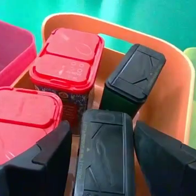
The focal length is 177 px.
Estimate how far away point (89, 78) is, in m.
0.124
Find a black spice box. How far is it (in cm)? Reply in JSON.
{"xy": [103, 147], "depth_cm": 9.4}
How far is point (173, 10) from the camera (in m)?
0.313
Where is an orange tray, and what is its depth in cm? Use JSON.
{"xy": [182, 71], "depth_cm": 14.6}
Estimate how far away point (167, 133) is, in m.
0.128
